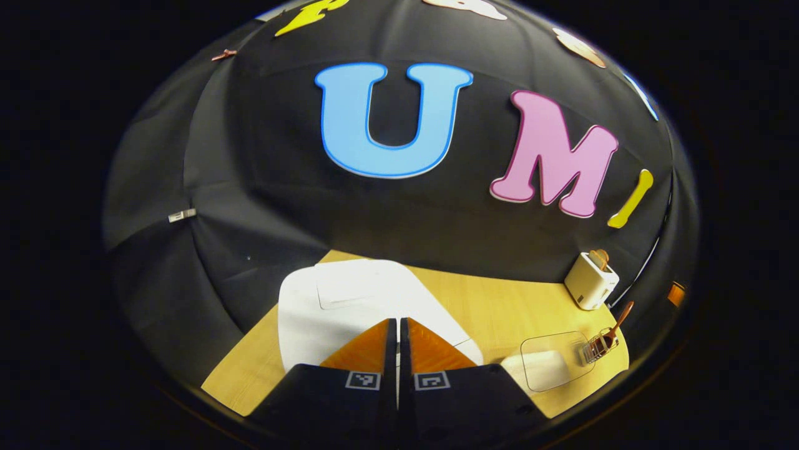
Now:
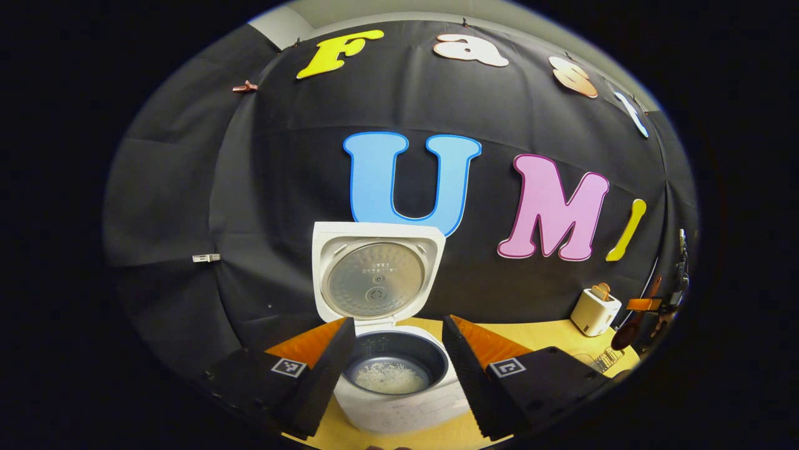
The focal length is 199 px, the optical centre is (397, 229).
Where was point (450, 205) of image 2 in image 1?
[435, 132]
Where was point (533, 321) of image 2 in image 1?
[525, 279]
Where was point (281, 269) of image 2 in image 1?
[258, 215]
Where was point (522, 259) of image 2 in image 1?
[518, 203]
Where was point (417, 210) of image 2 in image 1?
[396, 138]
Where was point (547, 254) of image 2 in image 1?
[546, 202]
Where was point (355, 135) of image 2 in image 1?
[328, 69]
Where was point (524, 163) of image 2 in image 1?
[523, 99]
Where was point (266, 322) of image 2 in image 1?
[247, 276]
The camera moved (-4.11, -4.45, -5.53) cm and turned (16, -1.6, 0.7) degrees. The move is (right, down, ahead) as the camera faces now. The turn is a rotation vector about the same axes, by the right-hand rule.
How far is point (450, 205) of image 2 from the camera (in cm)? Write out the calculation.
In image 1: (435, 132)
Lens distortion: too large to triangulate
Depth ≈ 46.2 cm
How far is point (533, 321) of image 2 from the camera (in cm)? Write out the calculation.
In image 1: (525, 279)
Lens distortion: too large to triangulate
Depth ≈ 55.4 cm
